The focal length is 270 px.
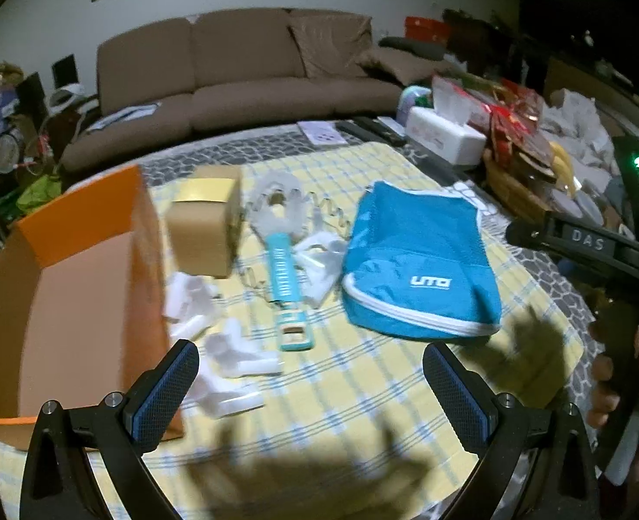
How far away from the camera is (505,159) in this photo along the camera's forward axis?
0.404 m

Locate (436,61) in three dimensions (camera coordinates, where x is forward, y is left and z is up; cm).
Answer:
(105.7, -64.2, 107.2)

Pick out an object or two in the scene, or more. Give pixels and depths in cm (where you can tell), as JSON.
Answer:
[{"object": "blue zip pouch", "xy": [416, 263], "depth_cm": 24.5}, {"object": "tan box", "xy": [203, 227], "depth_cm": 22.4}, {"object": "yellow checked cloth", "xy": [356, 402], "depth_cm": 18.8}, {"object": "brown sofa", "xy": [242, 72], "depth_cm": 118.1}, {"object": "open orange box", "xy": [78, 298]}]

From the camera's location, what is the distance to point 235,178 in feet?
0.904

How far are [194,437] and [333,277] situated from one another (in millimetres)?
191

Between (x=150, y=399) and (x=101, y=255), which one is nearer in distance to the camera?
(x=150, y=399)

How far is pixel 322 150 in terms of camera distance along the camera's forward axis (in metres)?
0.496

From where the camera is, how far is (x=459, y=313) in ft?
0.690

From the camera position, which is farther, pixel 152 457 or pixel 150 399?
pixel 152 457

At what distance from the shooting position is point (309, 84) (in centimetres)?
108.8

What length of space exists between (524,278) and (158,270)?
452 mm

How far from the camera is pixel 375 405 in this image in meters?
0.186

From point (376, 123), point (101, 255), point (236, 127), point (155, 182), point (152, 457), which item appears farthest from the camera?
point (236, 127)

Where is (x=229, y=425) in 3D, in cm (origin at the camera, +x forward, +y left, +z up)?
(16.7, 6.7, -12.5)

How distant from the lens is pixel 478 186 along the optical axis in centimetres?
44.2

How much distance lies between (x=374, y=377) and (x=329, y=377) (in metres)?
0.037

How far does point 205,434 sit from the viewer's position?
0.521ft
